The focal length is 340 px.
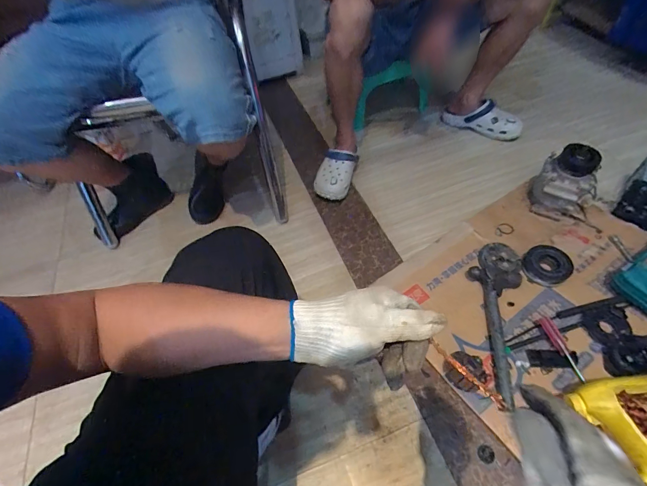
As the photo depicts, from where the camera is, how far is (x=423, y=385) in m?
0.74

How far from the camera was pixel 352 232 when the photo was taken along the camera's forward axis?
1035 millimetres

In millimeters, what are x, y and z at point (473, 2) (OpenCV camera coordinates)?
(421, -677, 969)

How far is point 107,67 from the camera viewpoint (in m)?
0.71

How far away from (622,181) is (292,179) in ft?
3.43

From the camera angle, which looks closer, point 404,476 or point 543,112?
point 404,476

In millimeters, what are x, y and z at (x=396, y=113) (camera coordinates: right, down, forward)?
(297, -529, 1408)

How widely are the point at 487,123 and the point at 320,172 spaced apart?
0.66m

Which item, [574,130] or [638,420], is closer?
[638,420]

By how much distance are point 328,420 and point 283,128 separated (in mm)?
965

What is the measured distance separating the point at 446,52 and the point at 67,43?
110.5 cm

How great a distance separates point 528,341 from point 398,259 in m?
0.35

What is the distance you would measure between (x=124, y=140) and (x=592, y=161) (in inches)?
55.72

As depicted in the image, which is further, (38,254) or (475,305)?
(38,254)

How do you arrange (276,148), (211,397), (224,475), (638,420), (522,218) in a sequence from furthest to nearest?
1. (276,148)
2. (522,218)
3. (638,420)
4. (211,397)
5. (224,475)

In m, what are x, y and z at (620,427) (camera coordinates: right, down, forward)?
(0.506, 0.314, 0.587)

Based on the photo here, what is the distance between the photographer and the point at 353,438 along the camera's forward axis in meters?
0.69

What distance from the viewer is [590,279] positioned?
85.5 cm

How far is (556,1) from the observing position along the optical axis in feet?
5.81

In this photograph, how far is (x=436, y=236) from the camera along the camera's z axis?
97.2 centimetres

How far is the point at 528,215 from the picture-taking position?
3.304 feet

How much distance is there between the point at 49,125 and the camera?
27.91 inches

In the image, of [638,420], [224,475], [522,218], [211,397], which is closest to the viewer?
[224,475]
